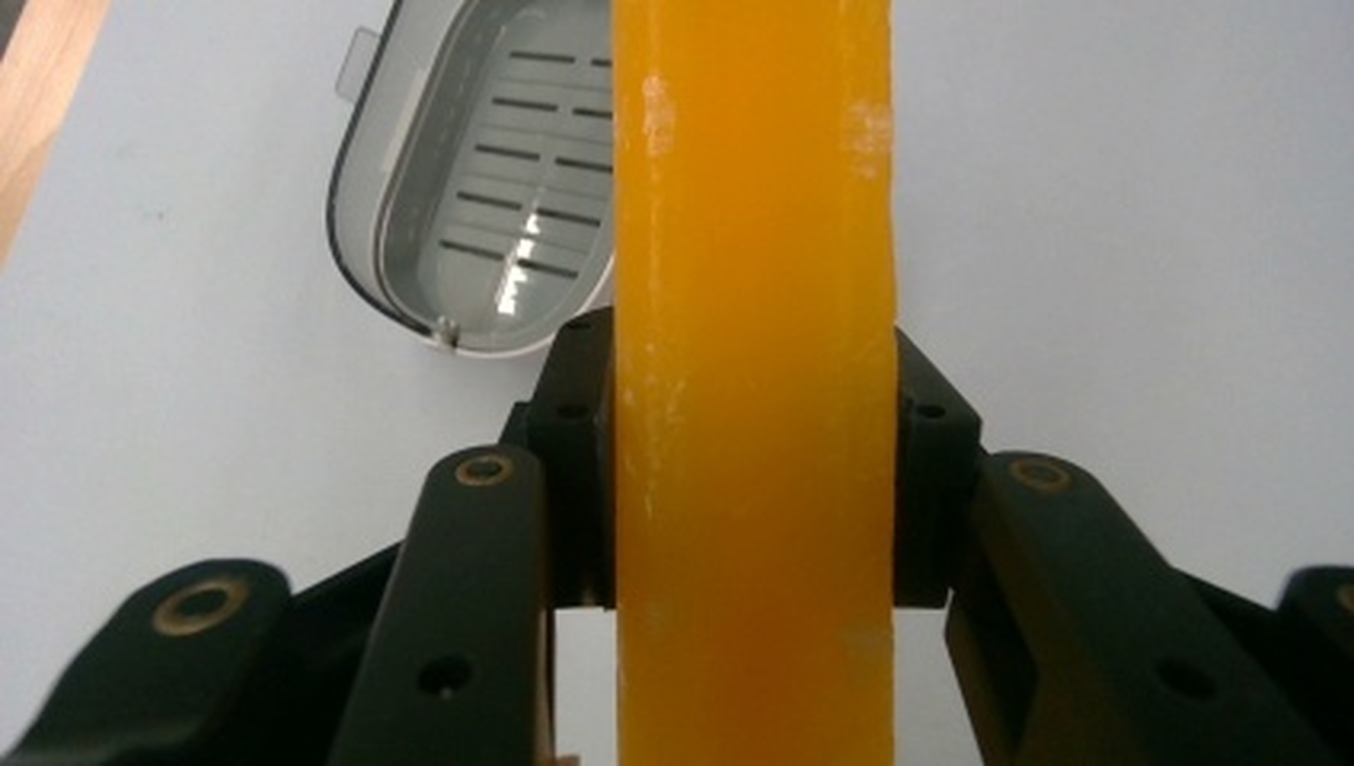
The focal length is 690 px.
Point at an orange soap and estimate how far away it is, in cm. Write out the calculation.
Pixel: (755, 113)
Opposite edges: (616, 383), (894, 382)
Size in the image = sqrt((894 - 616)^2 + (383 - 382)^2) = 278 px
Real size ≈ 3.2 cm
Depth = focal length * real size / size in the image = 690 * 3.2 / 278 = 7.9 cm
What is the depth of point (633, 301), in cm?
7.9
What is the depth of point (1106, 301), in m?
0.22
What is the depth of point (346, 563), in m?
0.23
